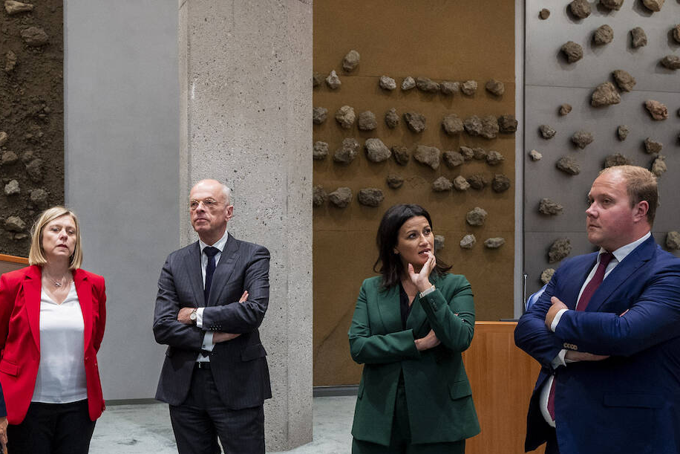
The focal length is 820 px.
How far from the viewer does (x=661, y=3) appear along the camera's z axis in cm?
733

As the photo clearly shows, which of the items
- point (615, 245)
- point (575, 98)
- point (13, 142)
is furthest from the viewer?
point (575, 98)

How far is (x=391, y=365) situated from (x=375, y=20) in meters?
4.51

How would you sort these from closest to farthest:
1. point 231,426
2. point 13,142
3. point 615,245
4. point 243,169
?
point 615,245 → point 231,426 → point 243,169 → point 13,142

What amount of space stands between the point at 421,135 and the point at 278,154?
254cm

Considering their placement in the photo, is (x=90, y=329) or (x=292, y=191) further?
(x=292, y=191)

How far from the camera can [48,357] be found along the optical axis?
2.97m

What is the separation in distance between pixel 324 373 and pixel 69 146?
2532mm

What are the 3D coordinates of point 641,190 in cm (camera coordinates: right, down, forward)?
(76, -8, 216)

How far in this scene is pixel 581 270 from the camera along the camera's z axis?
2328mm

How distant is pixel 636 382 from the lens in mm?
2071

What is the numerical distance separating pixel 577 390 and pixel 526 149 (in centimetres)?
497

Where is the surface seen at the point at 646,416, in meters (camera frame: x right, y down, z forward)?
(0.75, 0.47, 2.05)

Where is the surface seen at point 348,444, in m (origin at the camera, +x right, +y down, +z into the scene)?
(0.05, 1.18, 4.36)

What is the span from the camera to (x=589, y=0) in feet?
23.5

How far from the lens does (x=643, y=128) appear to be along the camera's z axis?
23.8 feet

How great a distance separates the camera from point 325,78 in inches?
250

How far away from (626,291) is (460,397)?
0.62 meters

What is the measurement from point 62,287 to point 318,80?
3.62 meters

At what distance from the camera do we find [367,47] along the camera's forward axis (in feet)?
21.4

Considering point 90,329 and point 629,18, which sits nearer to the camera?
point 90,329

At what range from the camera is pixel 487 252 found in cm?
679

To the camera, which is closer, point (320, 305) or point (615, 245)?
point (615, 245)
